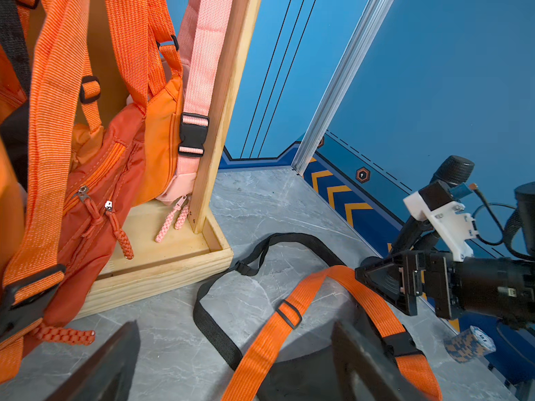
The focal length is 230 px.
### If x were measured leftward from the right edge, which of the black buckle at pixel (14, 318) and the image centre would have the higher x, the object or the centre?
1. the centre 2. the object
2

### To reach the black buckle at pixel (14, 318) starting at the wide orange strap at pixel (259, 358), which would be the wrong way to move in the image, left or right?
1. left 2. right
2

